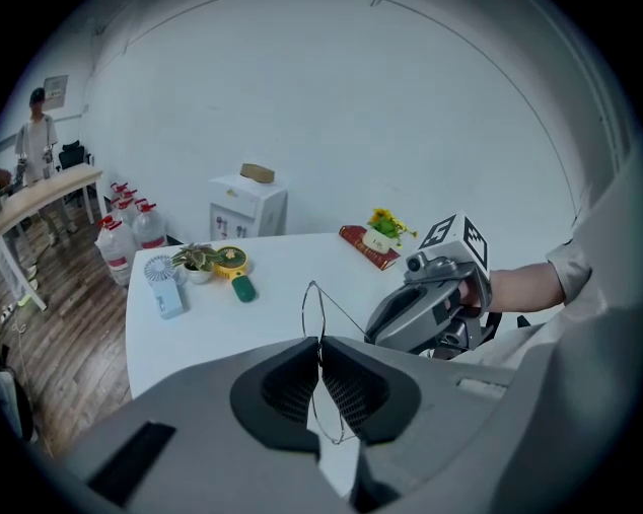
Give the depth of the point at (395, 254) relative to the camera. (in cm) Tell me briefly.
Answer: It's about 68.5 centimeters away.
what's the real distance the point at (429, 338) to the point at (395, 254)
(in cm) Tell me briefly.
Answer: ~63.1 centimeters
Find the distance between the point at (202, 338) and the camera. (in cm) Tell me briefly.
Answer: Close to 20.5 centimeters.
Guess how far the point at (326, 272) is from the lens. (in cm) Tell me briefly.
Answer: The point at (326, 272) sits about 48.3 centimeters away.
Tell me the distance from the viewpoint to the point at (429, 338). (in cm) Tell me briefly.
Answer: About 11.2 centimeters.
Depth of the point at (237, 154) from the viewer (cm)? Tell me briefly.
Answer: 74.6 centimeters, roughly.
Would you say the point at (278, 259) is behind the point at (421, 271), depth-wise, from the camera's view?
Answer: yes
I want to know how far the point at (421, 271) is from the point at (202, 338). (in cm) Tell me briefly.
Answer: Around 35.2 centimeters.
